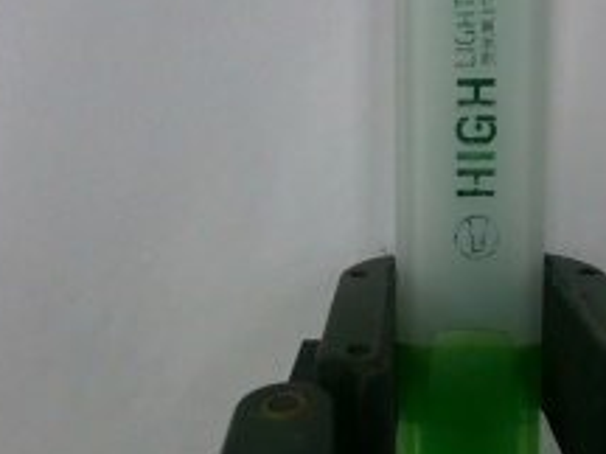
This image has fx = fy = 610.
Is pixel column 105, row 91 in front of the highlighter at column 469, row 250, as seen from the camera?
=> No
Pixel column 82, row 119 is how far from the camera (meters)?
=> 0.124m
What's the z-distance of pixel column 349, row 329 from the camera (meters)?
=> 0.076m
